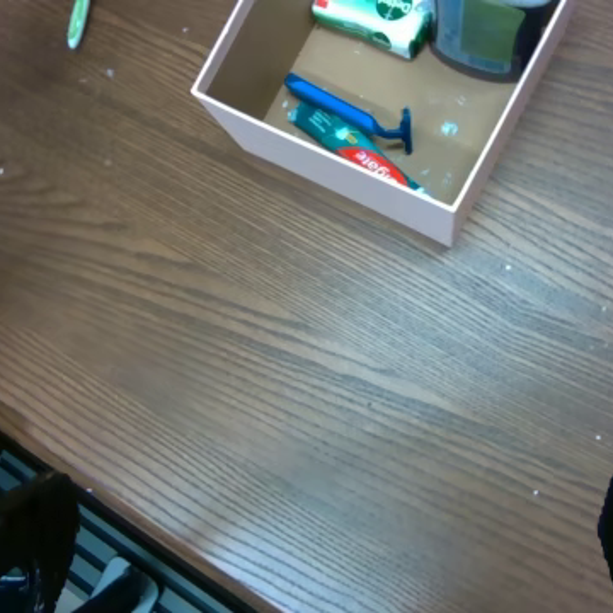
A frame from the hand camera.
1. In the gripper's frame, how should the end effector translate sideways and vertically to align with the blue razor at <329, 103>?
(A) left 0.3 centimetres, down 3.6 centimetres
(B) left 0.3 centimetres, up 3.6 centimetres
(B) left 0.3 centimetres, up 3.6 centimetres
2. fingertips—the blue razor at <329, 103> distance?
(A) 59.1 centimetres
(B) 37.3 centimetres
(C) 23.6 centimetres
(B) 37.3 centimetres
